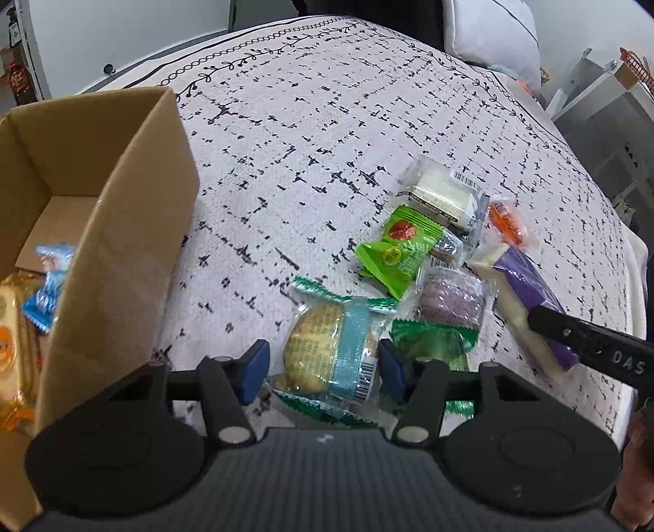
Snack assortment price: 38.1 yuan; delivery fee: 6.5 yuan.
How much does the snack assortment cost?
The snack assortment costs 38.1 yuan.
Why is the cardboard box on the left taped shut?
The cardboard box isn't taped shut; it is open, with packets visible inside.
From this vantage point, how far off is the spot @ x=442, y=196? Roughly is fine.
213 millimetres.
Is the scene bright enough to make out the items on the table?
Yes, it's well lit
How much is the distance from the spot @ x=442, y=196 to the open cardboard box @ x=122, y=228? Roughly is fine.
206 millimetres.
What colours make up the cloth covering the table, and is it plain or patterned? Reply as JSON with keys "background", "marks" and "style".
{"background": "white", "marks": "black", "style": "patterned"}
